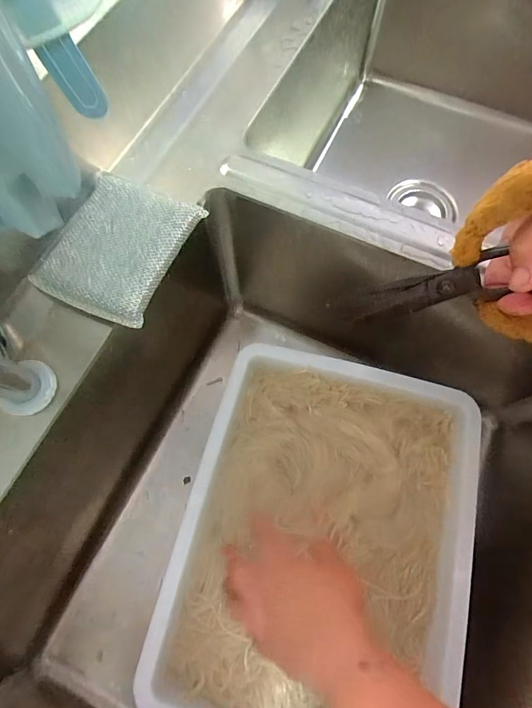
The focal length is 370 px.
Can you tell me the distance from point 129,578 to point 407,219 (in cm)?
50.1

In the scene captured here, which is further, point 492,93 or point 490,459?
point 492,93

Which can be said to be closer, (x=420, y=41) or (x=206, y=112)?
(x=206, y=112)

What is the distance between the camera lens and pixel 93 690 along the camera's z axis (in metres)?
0.41

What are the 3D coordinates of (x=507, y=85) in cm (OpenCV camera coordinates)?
(60.4, -67.2, 93.3)

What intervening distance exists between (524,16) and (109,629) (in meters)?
1.31

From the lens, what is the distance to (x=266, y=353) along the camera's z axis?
1.409 feet

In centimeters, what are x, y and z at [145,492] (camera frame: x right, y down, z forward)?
(-15.5, 17.9, 48.0)

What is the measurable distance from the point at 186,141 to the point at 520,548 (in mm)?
596

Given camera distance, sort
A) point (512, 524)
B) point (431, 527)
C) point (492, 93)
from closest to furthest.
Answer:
point (431, 527) < point (512, 524) < point (492, 93)

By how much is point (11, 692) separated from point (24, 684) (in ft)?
0.06

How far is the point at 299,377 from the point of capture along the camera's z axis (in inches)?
17.33

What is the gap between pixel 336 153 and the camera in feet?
2.21

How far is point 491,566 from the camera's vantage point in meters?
0.46

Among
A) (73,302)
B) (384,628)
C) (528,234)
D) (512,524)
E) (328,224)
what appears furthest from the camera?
(512,524)

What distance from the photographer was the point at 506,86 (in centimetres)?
93.5

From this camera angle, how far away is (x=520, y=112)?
3.273 feet

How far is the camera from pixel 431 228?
319 mm

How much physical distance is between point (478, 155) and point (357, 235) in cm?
57.9

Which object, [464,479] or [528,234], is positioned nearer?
[528,234]

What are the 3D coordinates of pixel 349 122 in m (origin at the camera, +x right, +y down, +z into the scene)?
(0.153, -0.426, 0.686)

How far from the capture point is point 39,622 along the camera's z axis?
41.5 centimetres

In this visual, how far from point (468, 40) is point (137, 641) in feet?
4.03
